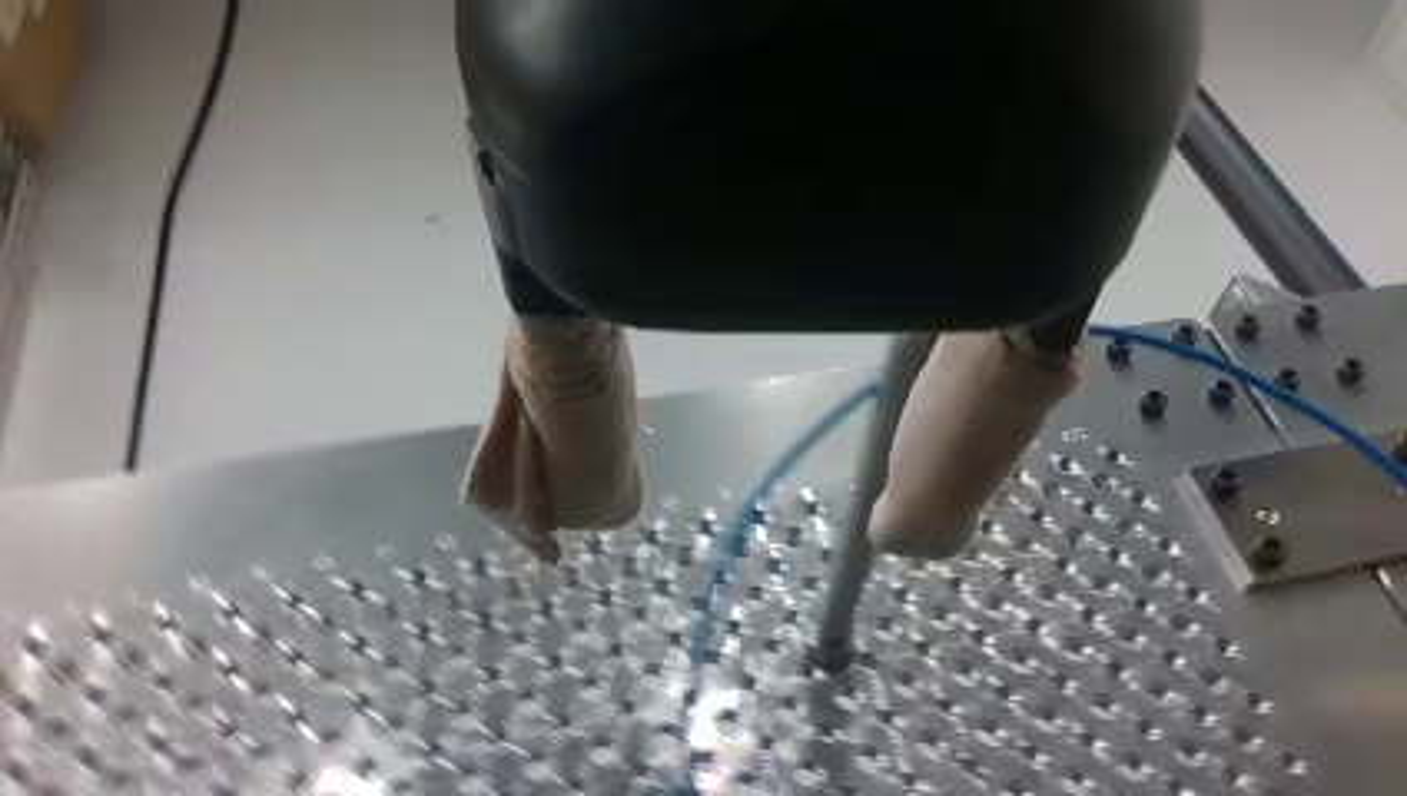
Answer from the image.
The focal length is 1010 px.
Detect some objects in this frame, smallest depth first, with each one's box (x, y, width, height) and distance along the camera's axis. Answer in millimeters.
1. gray metal rod: [813, 335, 123, 335], 213 mm
2. blue tube: [680, 381, 199, 412], 356 mm
3. metal bracket plate: [1178, 444, 229, 143], 369 mm
4. metal bracket plate: [1211, 285, 196, 159], 422 mm
5. gray metal rod: [1178, 90, 189, 205], 536 mm

